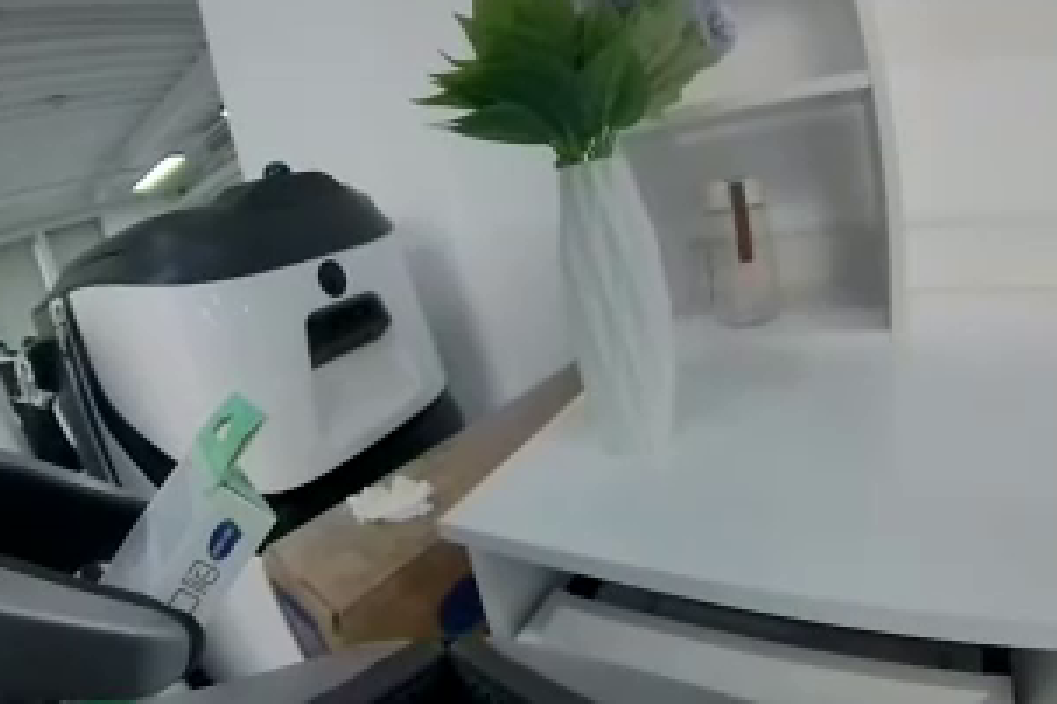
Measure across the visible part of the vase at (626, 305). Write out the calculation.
Real span ~ 6.9 cm
Opposite edges: (570, 312), (671, 301)
Span in the image = sqrt((671 - 570)**2 + (312 - 301)**2) = 102 px
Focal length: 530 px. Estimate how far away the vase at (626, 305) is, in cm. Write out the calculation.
Distance from the camera = focal length * real span / span in the image = 530 * 6.9 / 102 = 35.9 cm
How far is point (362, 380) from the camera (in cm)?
77.8
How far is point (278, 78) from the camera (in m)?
1.146
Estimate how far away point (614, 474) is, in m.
0.363
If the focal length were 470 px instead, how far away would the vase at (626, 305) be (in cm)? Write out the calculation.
Distance from the camera = focal length * real span / span in the image = 470 * 6.9 / 102 = 31.8 cm
